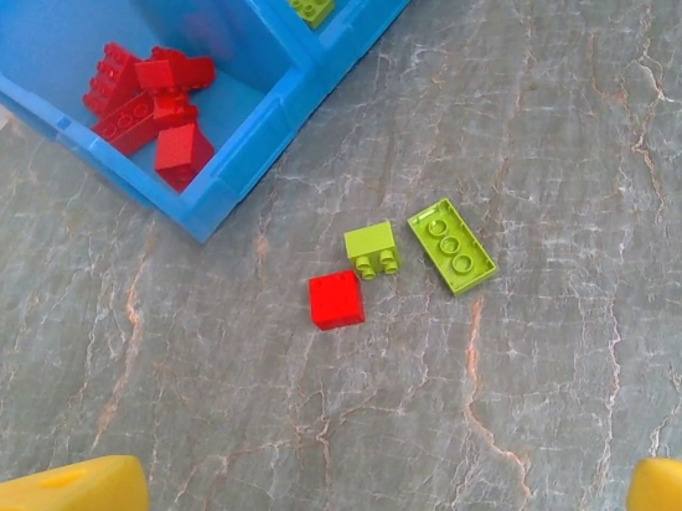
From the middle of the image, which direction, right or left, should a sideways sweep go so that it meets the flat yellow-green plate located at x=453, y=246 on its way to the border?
Right
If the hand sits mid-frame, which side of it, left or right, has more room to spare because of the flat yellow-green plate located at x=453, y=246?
Left
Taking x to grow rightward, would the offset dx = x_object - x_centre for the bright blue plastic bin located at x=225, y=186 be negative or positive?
Negative
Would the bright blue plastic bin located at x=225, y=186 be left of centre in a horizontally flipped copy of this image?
No
